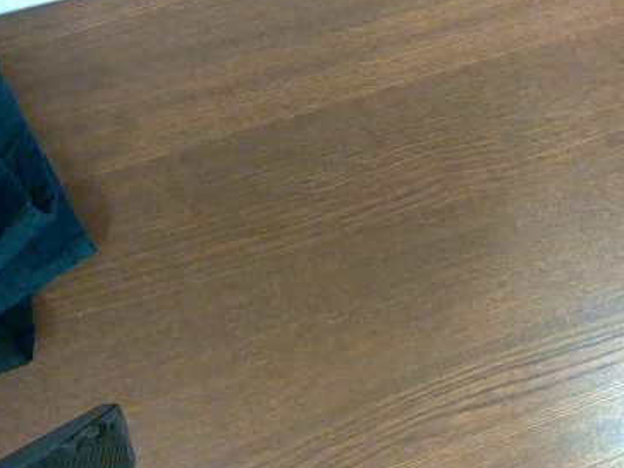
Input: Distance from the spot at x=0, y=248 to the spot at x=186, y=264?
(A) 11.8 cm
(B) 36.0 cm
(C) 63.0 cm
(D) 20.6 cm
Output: A
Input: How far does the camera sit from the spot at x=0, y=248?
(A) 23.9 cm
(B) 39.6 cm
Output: B
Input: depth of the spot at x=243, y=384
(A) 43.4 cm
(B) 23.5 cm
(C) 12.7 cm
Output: A
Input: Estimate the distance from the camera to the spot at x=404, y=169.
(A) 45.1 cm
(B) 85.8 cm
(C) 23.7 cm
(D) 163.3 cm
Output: A
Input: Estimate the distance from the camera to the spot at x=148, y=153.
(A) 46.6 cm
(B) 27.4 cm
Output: A
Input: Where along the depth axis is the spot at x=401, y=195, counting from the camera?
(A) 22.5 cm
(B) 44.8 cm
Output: B
